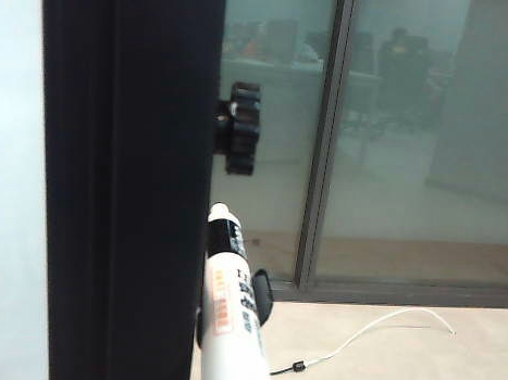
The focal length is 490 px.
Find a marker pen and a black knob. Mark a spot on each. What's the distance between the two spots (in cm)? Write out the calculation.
Marker pen: pixel (235, 336), depth ≈ 11.3 cm
Black knob: pixel (240, 128), depth ≈ 11.1 cm
Gap in the image plane ≈ 4.7 cm
Depth gap = 11.3 - 11.1 = 0.2 cm
Total distance = √(gap in the image plane² + depth gap²) = √(4.7² + 0.2²) = 4.7 cm
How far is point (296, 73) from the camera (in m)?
1.56
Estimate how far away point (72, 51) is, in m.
0.10
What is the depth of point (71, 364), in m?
0.12
